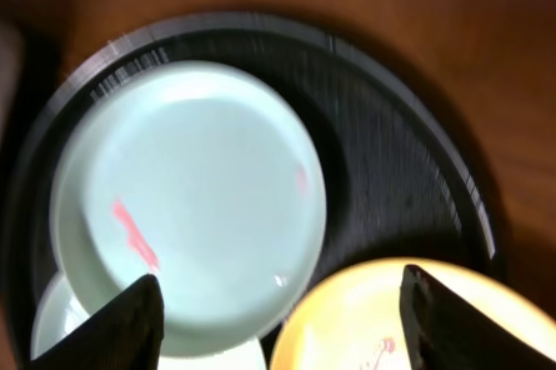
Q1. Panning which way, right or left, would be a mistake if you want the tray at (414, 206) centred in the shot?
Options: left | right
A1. left

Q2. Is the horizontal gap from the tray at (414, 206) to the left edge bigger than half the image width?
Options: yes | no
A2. yes

